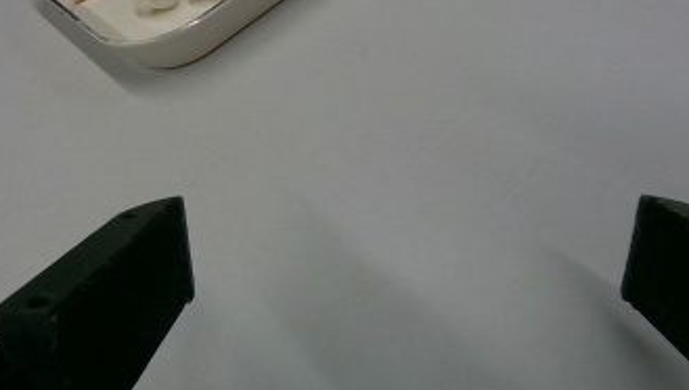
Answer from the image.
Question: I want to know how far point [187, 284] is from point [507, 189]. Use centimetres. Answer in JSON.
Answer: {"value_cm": 8.5}

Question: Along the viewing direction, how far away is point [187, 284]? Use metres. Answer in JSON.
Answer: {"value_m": 0.090}

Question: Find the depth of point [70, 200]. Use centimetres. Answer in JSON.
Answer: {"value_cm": 15.5}

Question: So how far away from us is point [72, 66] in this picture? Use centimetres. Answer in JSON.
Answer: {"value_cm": 20.0}

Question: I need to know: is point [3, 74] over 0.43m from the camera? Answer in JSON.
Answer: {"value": false}

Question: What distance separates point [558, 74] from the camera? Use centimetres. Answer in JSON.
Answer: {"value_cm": 14.4}

